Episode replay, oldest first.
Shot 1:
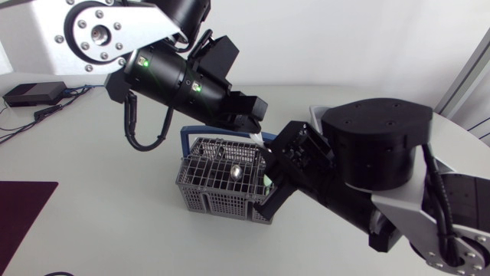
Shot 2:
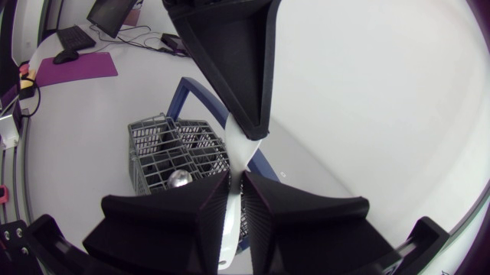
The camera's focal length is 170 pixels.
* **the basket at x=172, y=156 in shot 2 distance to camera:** 23.0 cm.
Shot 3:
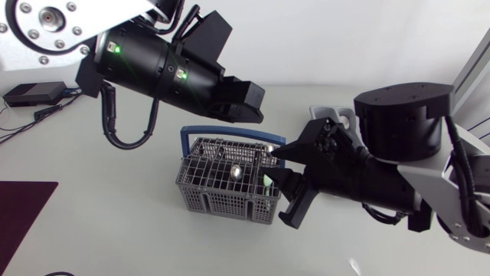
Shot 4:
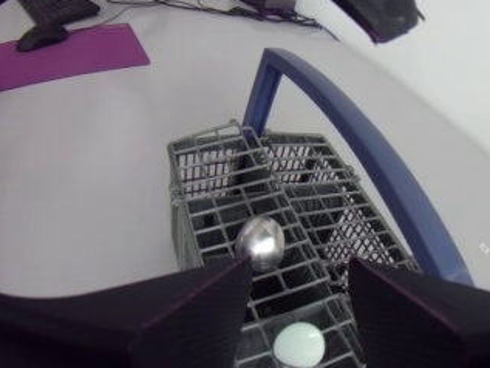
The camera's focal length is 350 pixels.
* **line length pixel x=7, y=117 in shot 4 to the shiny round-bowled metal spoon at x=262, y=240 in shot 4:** 48.9 cm.
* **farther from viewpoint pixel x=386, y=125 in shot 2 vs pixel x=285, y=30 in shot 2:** Pixel x=285, y=30 in shot 2.
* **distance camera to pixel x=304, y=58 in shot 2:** 66.7 cm.
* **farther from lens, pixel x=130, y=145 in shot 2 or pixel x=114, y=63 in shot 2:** Pixel x=114, y=63 in shot 2.
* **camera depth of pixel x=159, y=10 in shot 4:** 88.3 cm.
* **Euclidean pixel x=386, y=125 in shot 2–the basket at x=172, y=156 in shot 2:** 73.1 cm.
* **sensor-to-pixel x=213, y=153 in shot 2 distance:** 27.1 cm.
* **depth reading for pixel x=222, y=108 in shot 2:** 17.8 cm.
